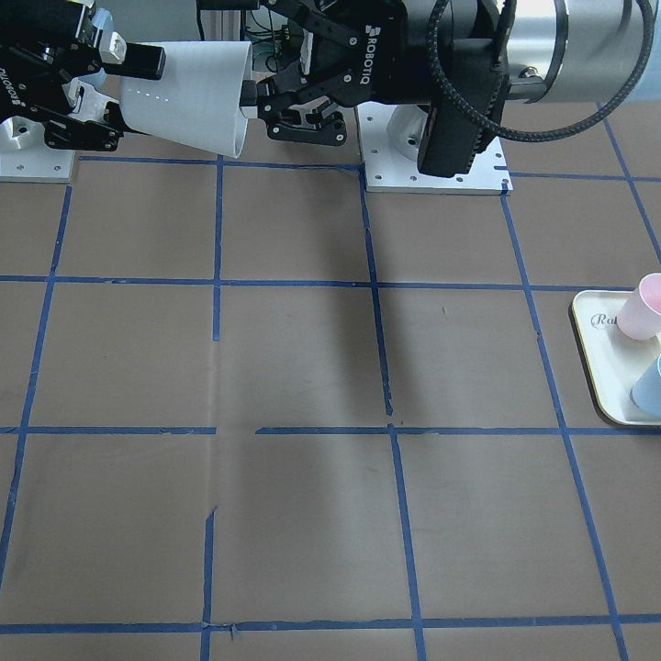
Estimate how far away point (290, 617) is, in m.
0.744
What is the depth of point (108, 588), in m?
0.746
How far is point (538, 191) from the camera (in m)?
1.092
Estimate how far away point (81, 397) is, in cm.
86.5
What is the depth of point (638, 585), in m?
0.776
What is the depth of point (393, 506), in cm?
81.2
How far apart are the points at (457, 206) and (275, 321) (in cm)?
38.6
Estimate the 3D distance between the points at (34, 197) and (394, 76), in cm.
77.7
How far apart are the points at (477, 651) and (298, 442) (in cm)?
32.0
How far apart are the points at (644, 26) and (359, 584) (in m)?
0.625
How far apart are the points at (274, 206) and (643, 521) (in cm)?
68.7
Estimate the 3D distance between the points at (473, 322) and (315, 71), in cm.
61.3
